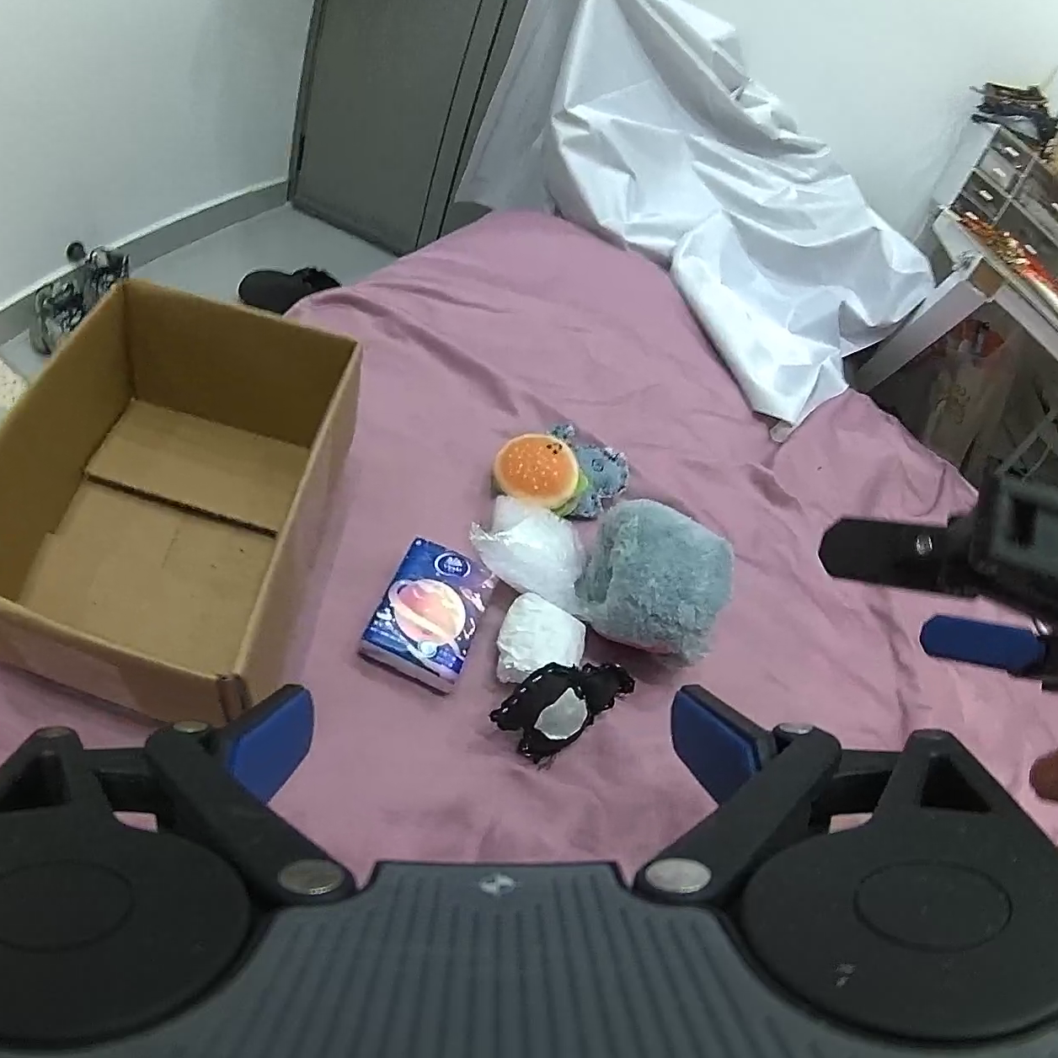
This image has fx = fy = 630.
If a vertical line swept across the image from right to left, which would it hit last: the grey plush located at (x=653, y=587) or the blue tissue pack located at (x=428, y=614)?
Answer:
the blue tissue pack
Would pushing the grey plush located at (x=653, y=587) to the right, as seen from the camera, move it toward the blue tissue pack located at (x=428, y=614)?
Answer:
no
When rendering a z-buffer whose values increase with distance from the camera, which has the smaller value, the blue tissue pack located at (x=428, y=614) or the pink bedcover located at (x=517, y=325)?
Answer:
the blue tissue pack
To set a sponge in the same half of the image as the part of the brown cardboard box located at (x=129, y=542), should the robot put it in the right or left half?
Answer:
left
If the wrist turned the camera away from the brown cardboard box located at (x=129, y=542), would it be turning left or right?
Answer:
right
